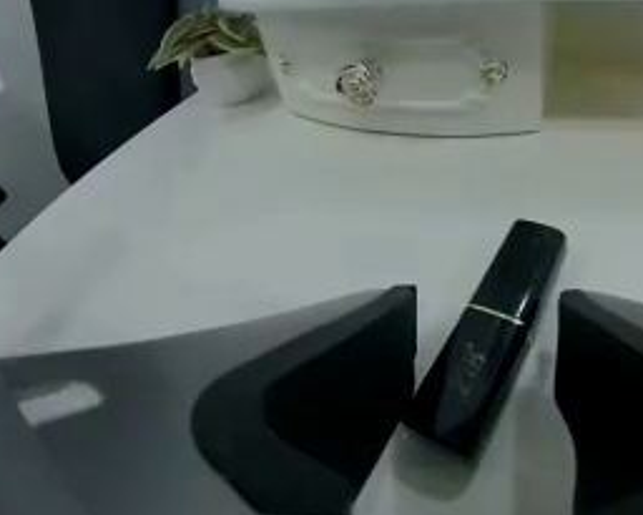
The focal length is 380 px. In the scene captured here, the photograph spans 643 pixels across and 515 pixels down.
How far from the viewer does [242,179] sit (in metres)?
0.229

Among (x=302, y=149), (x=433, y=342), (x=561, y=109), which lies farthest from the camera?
(x=302, y=149)

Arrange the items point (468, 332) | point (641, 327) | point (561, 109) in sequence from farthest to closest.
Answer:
1. point (561, 109)
2. point (468, 332)
3. point (641, 327)

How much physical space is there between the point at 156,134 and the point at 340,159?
0.175m

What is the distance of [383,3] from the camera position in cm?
13.4

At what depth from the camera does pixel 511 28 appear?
128mm

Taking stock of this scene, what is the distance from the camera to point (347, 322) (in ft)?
0.301

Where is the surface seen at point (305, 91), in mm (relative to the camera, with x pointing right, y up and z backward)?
(-15, 96, -224)

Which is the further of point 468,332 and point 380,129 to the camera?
point 380,129

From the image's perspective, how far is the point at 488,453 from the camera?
0.337 feet

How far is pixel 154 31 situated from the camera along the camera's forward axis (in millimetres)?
427

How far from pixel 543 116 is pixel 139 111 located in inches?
20.33

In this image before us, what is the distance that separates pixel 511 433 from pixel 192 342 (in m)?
0.084

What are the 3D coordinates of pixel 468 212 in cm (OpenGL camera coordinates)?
(6.1, 1.7, -15.5)

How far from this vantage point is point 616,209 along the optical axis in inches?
4.88

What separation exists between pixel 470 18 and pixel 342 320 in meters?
0.132

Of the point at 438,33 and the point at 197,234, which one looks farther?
the point at 197,234

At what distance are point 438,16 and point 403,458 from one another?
16.7 cm

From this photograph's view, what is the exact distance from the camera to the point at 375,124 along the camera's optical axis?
0.676 feet

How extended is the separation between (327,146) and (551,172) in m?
0.127

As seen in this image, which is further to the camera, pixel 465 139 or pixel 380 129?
pixel 380 129

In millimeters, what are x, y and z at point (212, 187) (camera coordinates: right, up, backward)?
(-63, 37, -233)

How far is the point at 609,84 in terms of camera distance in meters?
0.168
